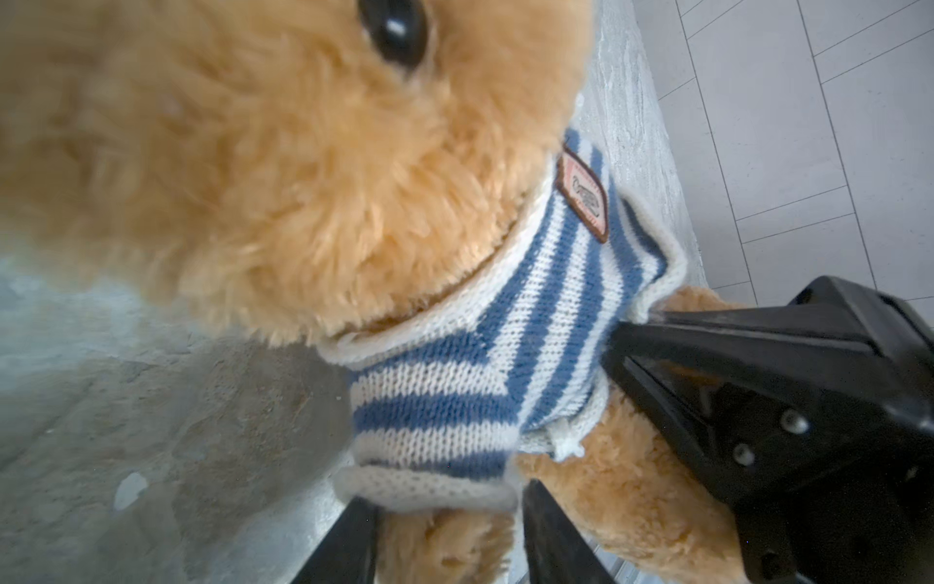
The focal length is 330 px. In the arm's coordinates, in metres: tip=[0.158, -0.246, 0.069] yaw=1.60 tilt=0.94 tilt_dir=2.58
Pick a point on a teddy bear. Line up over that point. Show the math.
Teddy bear: pixel (326, 171)
Going straight down, the gripper lands at: (448, 499)
Gap right in the image ≈ -0.049 m
Gap up in the image ≈ 0.063 m
Image right, in the arm's axes = (cos(yaw), sin(yaw)) = (cos(1.60), sin(1.60)) = (-0.029, 1.000)
Image up, in the arm's axes = (-sin(yaw), cos(yaw)) = (-1.000, -0.029)
Move = gap right * image right + gap up * image up = -0.049 * (-0.029, 1.000) + 0.063 * (-1.000, -0.029) = (-0.062, -0.051) m
Target = tip + move = (0.158, -0.246) + (-0.062, -0.051) = (0.096, -0.297) m
Distance to move = sqrt((-0.062)^2 + (-0.051)^2) = 0.080 m
Lined up before the move (within 0.02 m)? 0.080 >= 0.02, so no
